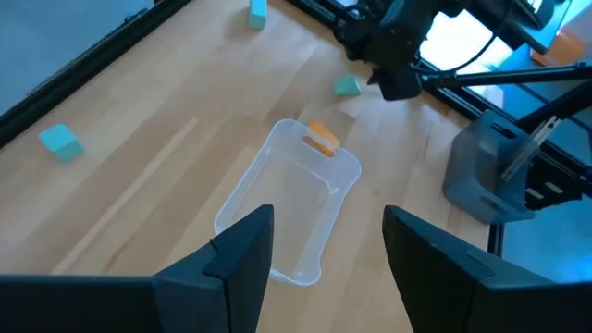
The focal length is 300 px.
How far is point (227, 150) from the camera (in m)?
0.465
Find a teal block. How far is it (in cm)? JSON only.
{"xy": [58, 138], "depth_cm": 36.4}
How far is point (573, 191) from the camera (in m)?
0.717
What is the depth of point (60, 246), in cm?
34.2
